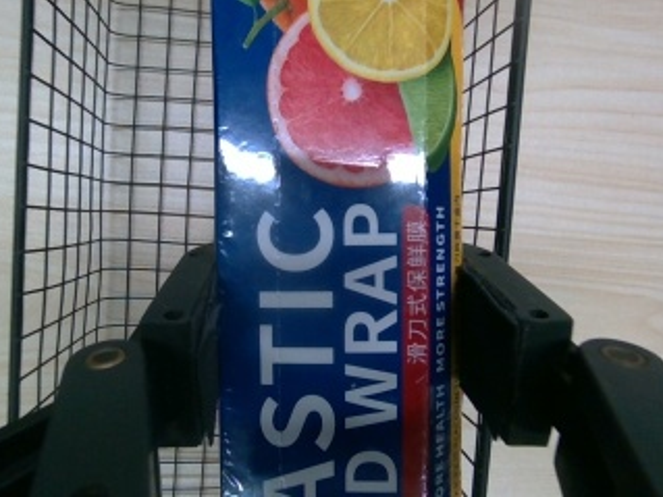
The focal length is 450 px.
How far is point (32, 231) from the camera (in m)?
0.200
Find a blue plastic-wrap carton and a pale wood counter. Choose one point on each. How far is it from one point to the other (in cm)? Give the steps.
Blue plastic-wrap carton: at (335, 256), depth ≈ 7.2 cm
Pale wood counter: at (624, 154), depth ≈ 23.1 cm
Gap across the image ≈ 17.2 cm
Depth gap = 23.1 − 7.2 = 15.9 cm
Distance = √(gap across the image² + depth gap²) = √(17.2² + 15.9²) = 23.4 cm
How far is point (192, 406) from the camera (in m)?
0.070
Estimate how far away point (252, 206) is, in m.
0.073
